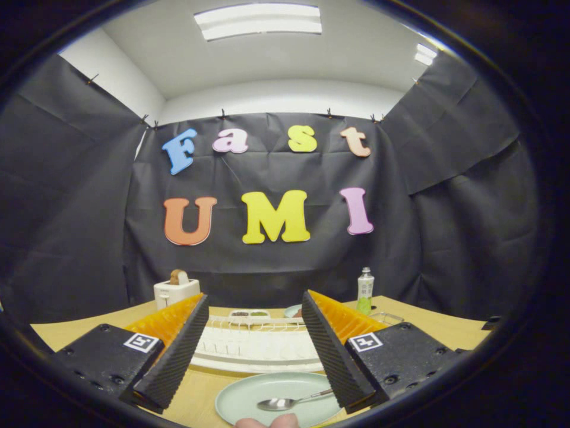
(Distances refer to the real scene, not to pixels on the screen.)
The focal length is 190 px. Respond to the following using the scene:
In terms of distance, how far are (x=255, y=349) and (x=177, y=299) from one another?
31.5 centimetres

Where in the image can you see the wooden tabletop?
(442, 327)

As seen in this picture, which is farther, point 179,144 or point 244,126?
point 244,126

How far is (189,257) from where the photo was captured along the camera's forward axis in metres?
0.886

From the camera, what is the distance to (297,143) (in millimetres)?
1169

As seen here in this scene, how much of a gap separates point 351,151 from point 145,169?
52.92 inches

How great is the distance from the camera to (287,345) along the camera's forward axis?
37.1 centimetres

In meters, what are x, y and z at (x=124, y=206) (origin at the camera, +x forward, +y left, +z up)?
(0.836, 0.934, 0.060)

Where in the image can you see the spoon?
[290,402]

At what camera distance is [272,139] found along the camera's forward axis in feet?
3.801

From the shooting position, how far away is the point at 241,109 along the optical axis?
1274mm

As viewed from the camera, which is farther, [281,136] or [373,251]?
[281,136]

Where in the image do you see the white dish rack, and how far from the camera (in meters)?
(257,345), 0.372 meters

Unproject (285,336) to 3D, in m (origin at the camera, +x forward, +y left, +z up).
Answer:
(0.422, -0.018, -0.384)

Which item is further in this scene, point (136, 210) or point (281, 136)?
point (281, 136)

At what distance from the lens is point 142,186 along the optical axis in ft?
2.947

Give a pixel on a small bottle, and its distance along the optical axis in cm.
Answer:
[365, 290], 58.8 cm

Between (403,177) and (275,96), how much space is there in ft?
4.311

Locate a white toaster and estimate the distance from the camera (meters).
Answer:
(176, 291), 0.491 meters

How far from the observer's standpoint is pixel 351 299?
0.889 metres

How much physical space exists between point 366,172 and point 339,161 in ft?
0.634

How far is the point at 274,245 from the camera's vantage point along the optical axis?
0.963m
